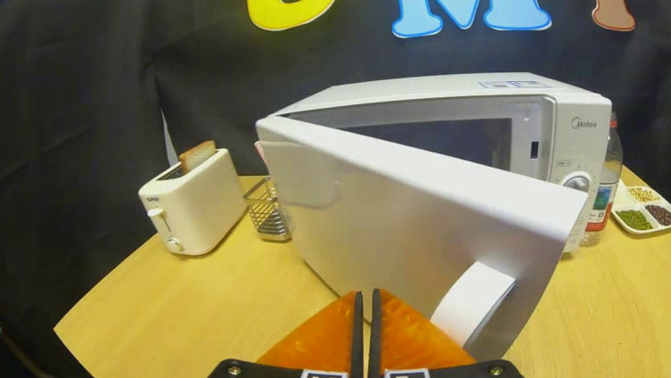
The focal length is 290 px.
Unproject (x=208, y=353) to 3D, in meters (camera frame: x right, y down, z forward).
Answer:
(-0.172, 0.243, 0.295)

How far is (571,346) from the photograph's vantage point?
0.18 meters

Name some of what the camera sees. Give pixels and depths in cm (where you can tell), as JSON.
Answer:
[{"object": "white microwave", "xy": [470, 114], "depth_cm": 25.8}, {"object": "white toaster", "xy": [192, 203], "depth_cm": 48.5}, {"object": "bottle", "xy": [604, 190], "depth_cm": 25.4}, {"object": "wire basket", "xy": [265, 208]}, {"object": "white handle", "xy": [475, 301], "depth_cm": 10.3}, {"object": "round wooden table", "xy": [176, 310], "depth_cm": 37.6}]

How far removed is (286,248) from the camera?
1.630 feet

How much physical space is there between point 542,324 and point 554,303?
0.124 ft

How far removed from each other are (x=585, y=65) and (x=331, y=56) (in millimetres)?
603

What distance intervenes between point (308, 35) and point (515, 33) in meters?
0.49

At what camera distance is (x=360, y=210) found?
0.633ft

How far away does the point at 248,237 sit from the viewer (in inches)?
21.84

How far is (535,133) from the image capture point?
24.7 cm

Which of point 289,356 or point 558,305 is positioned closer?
point 289,356

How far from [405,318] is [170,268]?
20.65 inches

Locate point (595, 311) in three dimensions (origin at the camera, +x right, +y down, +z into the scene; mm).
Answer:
(288, 169, 202)

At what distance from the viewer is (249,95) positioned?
77.9 centimetres

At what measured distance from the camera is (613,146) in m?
0.23

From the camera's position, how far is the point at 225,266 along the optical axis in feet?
1.56

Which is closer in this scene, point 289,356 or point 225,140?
point 289,356

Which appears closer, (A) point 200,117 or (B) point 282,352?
(B) point 282,352
